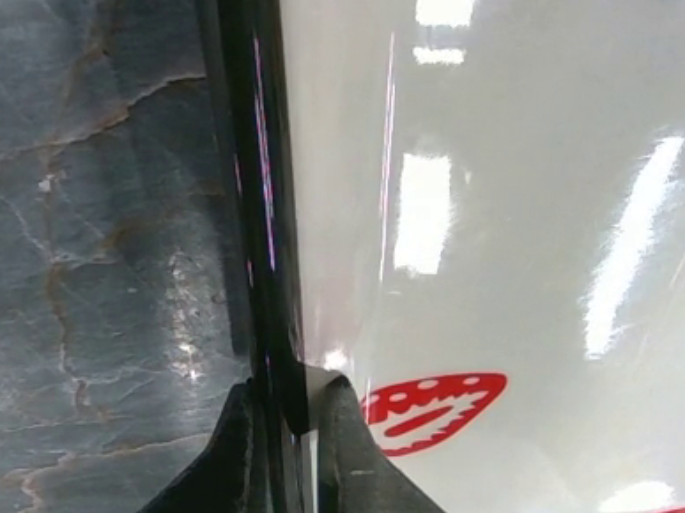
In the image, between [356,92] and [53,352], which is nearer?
[356,92]

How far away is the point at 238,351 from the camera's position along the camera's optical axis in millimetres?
148

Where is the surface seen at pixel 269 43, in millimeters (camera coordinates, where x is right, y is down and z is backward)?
(-10, -28, -102)

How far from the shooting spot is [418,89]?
4.40 inches

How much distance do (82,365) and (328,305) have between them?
4.9 centimetres

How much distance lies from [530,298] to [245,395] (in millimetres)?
58

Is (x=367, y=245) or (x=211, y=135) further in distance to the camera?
(x=367, y=245)

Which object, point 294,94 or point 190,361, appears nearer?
point 294,94

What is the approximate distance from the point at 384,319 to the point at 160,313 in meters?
0.042

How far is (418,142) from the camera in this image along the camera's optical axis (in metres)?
0.119

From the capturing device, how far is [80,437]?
6.44 inches

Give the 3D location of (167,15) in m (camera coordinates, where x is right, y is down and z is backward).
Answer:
(-0.022, -0.030, -0.096)

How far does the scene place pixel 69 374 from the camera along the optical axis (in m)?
0.146

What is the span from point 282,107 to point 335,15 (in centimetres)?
1.5

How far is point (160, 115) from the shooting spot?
106mm

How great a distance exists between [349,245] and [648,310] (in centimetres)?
6.7

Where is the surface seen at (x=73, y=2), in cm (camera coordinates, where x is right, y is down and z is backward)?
(-3.2, -3.0, -9.3)

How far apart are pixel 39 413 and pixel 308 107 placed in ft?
0.297

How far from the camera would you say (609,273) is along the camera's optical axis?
0.148 metres

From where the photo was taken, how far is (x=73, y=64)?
9.9 cm

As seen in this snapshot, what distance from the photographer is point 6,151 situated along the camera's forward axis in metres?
0.107
